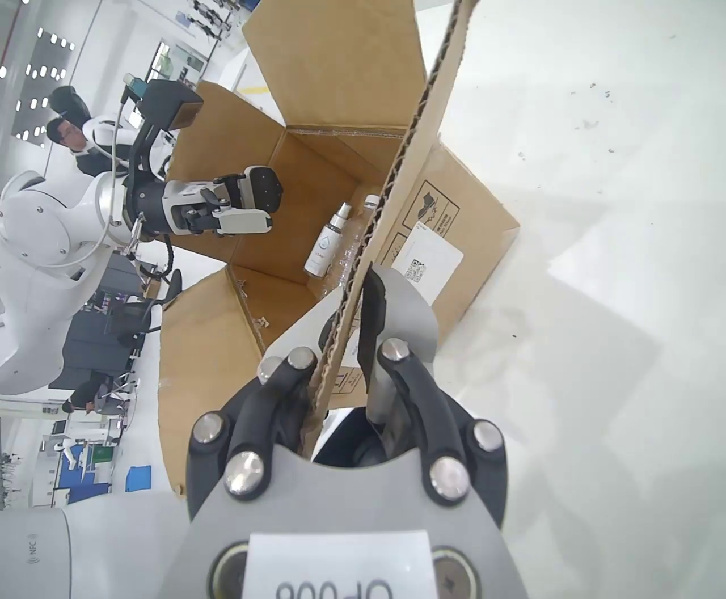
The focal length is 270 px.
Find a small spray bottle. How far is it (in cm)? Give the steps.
Location: (324, 250)
Endpoints: (312, 276), (346, 203)
Apparent size = √((346 - 312)² + (276 - 203)²) = 81 px
Physical size ≈ 13.2 cm
Distance = focal length × physical size / apparent size = 270 × 13.2 / 81 = 44.0 cm
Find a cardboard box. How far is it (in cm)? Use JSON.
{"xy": [343, 74], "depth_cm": 20.6}
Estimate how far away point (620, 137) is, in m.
0.223
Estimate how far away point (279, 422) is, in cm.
7.0
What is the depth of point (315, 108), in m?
0.280
